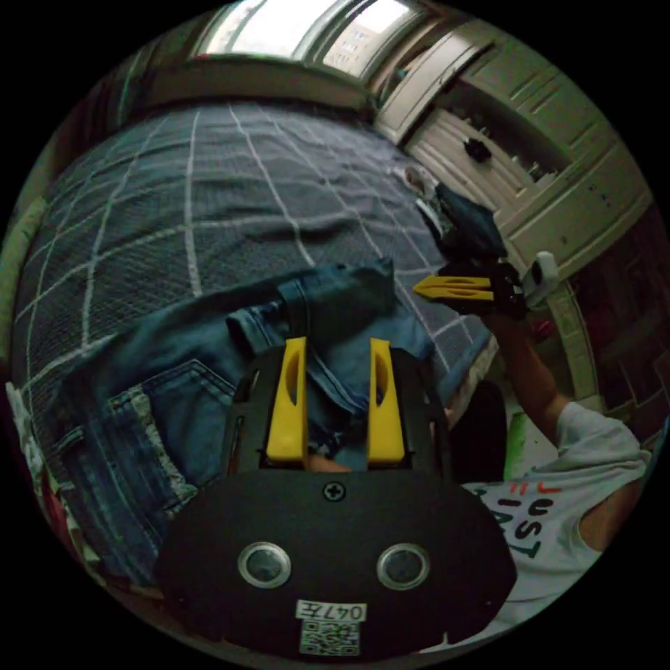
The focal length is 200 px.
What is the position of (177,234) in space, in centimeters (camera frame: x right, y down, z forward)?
(-33.4, -22.4, 29.4)

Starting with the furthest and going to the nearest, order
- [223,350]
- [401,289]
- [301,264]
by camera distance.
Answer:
[401,289], [301,264], [223,350]

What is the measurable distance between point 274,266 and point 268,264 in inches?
0.58

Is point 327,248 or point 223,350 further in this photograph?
point 327,248

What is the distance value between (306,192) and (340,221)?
171 millimetres

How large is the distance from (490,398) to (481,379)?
0.09 metres

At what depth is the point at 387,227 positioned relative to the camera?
0.67 m

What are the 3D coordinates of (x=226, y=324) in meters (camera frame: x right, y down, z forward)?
(-0.167, -0.026, 0.271)

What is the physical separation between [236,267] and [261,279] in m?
0.07

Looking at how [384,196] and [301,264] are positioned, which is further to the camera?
[384,196]

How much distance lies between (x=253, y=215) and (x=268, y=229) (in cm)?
6.4

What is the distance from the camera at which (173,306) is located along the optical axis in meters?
0.23

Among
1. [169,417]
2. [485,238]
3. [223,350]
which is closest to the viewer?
[169,417]

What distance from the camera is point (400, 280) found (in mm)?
560

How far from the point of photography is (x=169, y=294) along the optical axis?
261 mm

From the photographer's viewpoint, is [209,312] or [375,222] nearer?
[209,312]

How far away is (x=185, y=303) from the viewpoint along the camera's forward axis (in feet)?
0.79

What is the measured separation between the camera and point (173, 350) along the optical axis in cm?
21.5

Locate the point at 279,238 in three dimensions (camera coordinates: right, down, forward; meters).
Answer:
(-0.134, -0.241, 0.412)

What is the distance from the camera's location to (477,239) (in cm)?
68.8

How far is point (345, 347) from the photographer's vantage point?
1.119 ft

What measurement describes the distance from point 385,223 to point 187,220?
0.66 meters

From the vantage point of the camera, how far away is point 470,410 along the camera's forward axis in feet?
1.78
